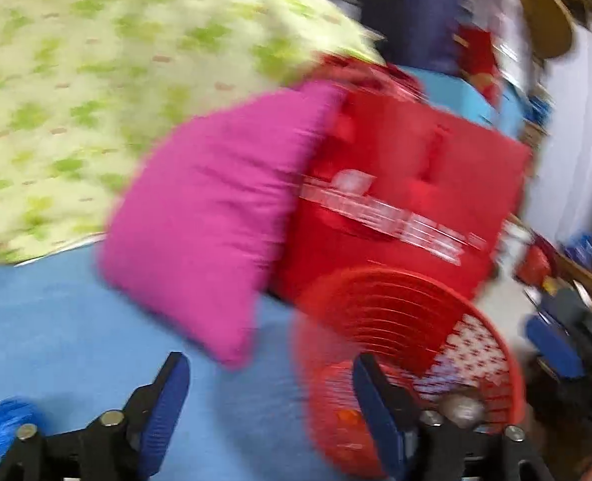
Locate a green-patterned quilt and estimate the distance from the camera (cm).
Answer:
[69,86], 64.0 cm

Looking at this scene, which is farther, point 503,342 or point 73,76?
point 73,76

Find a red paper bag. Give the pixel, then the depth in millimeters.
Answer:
[408,205], 340 millimeters

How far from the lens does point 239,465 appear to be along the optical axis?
23.5cm

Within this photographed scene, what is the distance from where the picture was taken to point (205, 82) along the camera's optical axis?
609 mm

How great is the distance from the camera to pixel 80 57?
2.058 ft

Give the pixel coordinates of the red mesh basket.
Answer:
(414,325)

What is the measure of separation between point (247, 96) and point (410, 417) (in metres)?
0.653

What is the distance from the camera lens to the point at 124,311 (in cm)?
39.4

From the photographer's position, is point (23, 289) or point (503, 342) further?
point (23, 289)

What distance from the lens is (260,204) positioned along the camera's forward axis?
1.126 feet

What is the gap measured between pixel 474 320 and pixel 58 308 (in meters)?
0.592

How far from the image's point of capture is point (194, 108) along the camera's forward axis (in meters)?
0.640

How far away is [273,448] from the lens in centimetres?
25.9

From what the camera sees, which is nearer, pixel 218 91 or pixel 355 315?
pixel 355 315

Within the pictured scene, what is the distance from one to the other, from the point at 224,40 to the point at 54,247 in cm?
62.3

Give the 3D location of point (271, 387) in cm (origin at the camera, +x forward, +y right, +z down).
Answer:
(33.3, -2.7, 17.4)

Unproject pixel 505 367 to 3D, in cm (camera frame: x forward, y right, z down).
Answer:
(24.8, 22.6, 12.3)

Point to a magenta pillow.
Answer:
(210,216)

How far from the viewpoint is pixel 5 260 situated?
18.22 inches

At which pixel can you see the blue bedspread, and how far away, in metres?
[19,336], 0.305 metres

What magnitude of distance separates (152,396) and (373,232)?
0.328m
